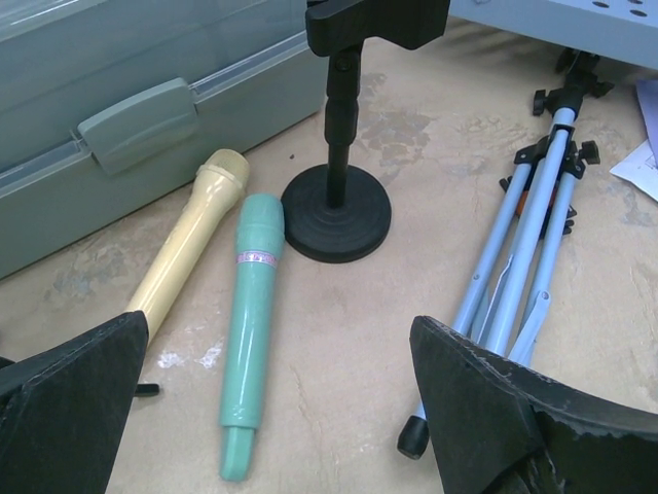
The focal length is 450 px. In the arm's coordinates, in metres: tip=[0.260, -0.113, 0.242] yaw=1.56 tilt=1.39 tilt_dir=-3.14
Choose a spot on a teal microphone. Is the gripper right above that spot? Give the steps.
Teal microphone: pixel (262, 223)
Spot straight below the gripper: (303, 434)
Gap right in the image ~ -0.034 m
Gap up in the image ~ 0.167 m
Image right, in the arm's axes = (cos(yaw), sin(yaw)) = (cos(1.56), sin(1.56)) = (0.011, 1.000)
Image up, in the arm's axes = (-sin(yaw), cos(yaw)) = (-1.000, 0.011)
Move = gap right * image right + gap up * image up = -0.034 * (0.011, 1.000) + 0.167 * (-1.000, 0.011) = (-0.167, -0.032) m
Goal = tip + move = (0.260, -0.113) + (-0.167, -0.032) = (0.093, -0.145) m
Length of the move = sqrt((-0.167)**2 + (-0.032)**2) = 0.170 m
Lined up (within 0.02 m)? 0.170 >= 0.02, so no
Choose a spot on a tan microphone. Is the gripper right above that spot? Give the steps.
Tan microphone: pixel (222, 175)
Spot straight below the gripper: (303, 434)
Gap right in the image ~ -0.073 m
Gap up in the image ~ 0.218 m
Image right, in the arm's axes = (cos(yaw), sin(yaw)) = (cos(1.56), sin(1.56)) = (0.011, 1.000)
Image up, in the arm's axes = (-sin(yaw), cos(yaw)) = (-1.000, 0.011)
Move = gap right * image right + gap up * image up = -0.073 * (0.011, 1.000) + 0.218 * (-1.000, 0.011) = (-0.219, -0.071) m
Goal = tip + move = (0.260, -0.113) + (-0.219, -0.071) = (0.041, -0.184) m
Length of the move = sqrt((-0.219)**2 + (-0.071)**2) = 0.230 m
Lined up (within 0.02 m)? 0.230 >= 0.02, so no
